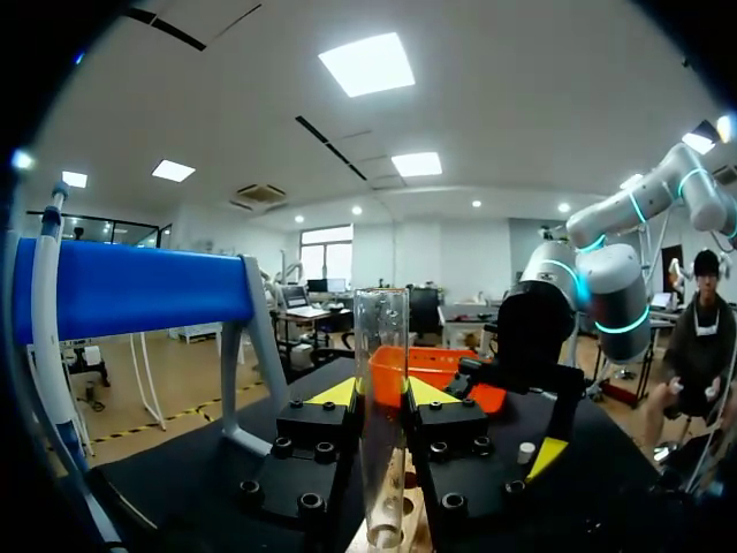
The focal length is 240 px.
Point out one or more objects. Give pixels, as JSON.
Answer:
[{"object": "tube", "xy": [381, 346]}]

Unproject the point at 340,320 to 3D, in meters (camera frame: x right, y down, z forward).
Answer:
(-0.900, 0.706, 5.311)

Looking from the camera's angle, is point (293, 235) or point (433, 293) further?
point (293, 235)

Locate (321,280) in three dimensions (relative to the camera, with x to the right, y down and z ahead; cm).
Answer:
(-146.3, -20.4, 592.1)

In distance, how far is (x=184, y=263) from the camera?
16.4cm

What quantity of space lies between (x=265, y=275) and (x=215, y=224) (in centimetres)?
265.3

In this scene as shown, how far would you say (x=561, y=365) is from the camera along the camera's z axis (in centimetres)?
16.9

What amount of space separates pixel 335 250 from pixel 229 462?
231.38 inches

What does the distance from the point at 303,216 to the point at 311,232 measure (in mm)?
1065

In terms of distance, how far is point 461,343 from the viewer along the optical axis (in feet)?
11.344

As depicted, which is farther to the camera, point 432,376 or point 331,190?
point 331,190

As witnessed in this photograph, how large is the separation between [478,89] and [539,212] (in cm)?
364.9

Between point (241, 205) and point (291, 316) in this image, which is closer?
point (291, 316)

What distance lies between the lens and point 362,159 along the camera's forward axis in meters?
2.881

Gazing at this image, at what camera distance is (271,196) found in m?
3.860

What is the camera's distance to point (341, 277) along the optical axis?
5.844m

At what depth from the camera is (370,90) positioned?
1513 mm

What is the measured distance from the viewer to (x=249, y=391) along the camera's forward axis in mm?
1928
